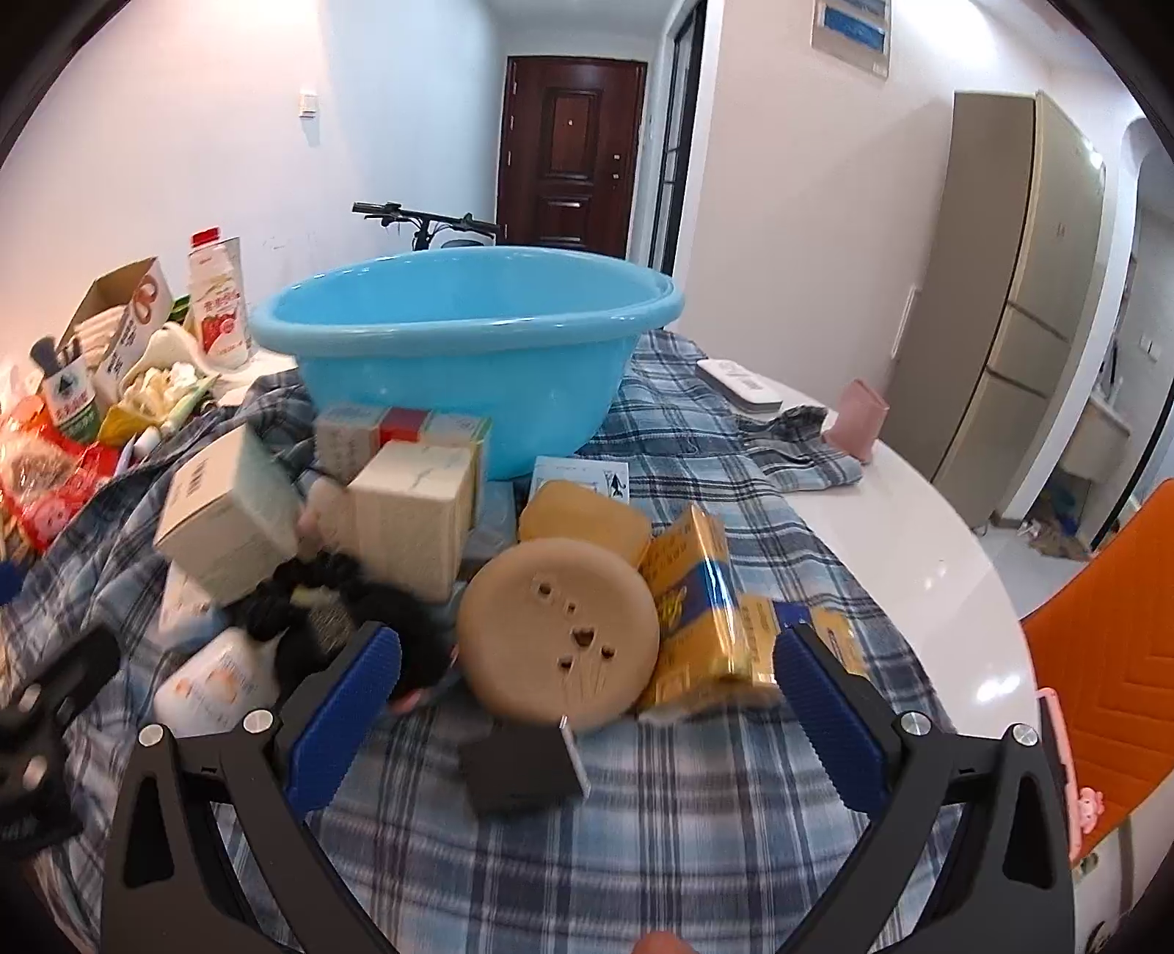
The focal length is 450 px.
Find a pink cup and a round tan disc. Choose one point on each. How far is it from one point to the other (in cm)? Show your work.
Pink cup: pixel (862, 409), depth ~ 34.6 cm
Round tan disc: pixel (556, 624), depth ~ 17.0 cm
Offset across the image ~ 28.9 cm
Depth offset = 34.6 - 17.0 = 17.6 cm
Total distance = sqrt(offset across the image**2 + depth offset**2) = sqrt(28.9**2 + 17.6**2) = 33.8 cm
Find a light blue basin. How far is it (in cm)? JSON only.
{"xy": [523, 339], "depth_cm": 18.1}
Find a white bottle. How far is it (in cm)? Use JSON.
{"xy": [230, 680], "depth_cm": 12.7}
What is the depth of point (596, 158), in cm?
301.7
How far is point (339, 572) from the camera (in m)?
0.150
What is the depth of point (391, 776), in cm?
14.2
